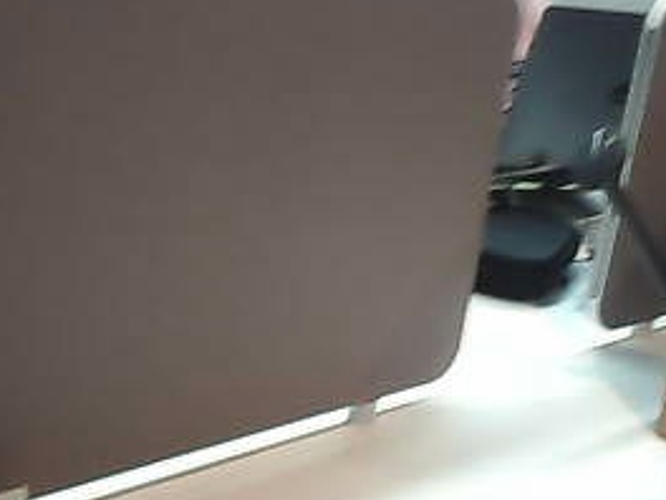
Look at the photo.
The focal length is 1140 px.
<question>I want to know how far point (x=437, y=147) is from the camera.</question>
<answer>0.836 meters</answer>
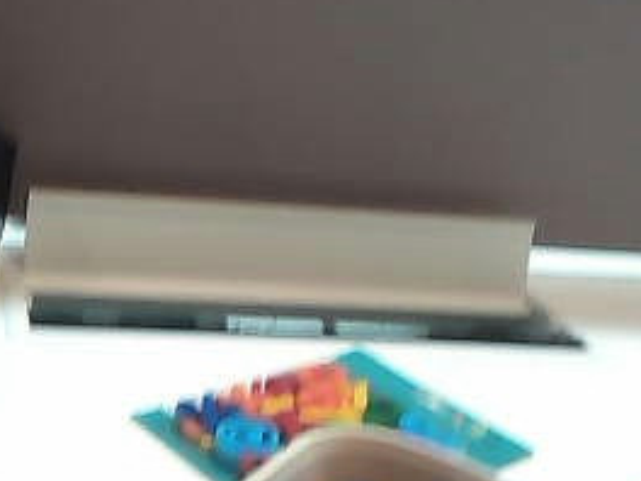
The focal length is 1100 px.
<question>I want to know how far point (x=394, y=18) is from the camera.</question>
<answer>0.767 meters</answer>
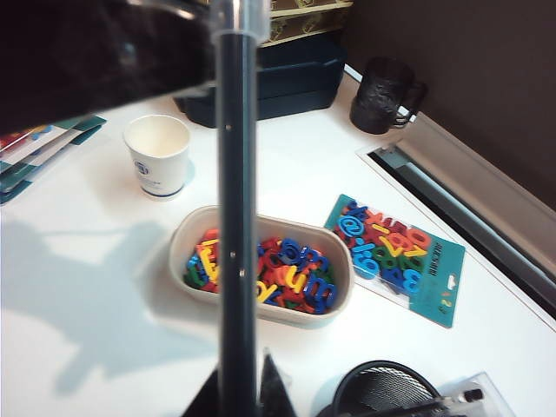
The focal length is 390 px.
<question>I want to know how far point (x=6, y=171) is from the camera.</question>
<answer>0.462 meters</answer>
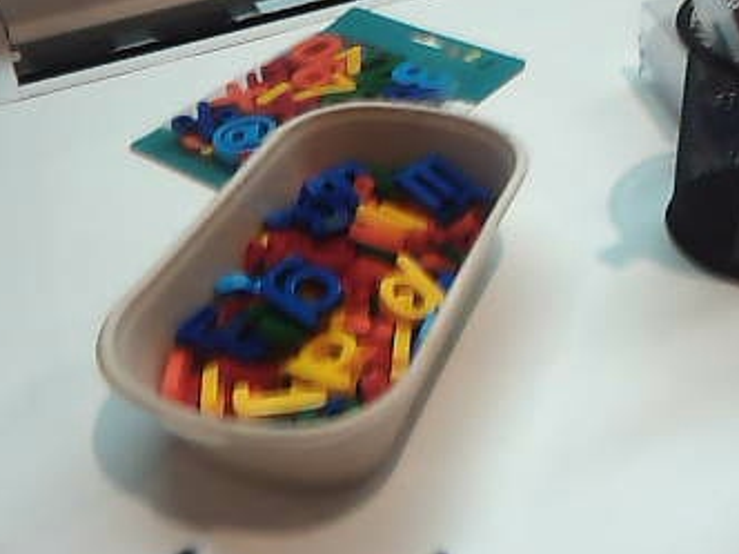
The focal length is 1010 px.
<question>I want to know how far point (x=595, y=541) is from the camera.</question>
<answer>0.320 meters</answer>
